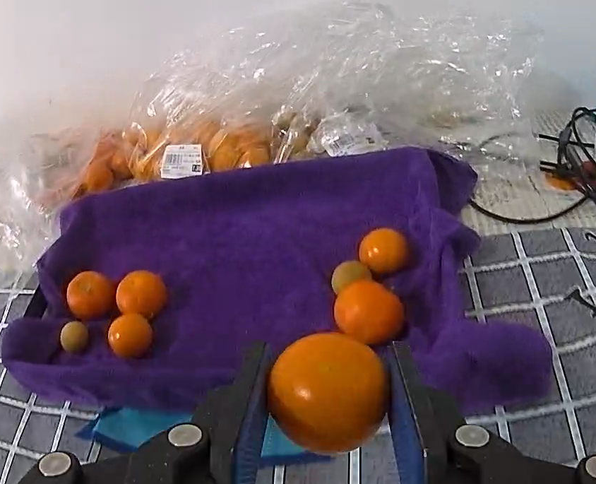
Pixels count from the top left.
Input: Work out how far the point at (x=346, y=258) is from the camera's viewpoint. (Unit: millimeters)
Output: 321 mm
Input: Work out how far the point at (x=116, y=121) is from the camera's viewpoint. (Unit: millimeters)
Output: 540 mm
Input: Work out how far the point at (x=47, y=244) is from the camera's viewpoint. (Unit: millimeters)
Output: 397 mm
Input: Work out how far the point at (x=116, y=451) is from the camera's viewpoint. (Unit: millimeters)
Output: 245 mm
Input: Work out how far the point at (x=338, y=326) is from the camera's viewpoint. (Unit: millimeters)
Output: 258 mm
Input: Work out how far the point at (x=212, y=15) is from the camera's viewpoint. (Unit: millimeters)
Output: 442 mm
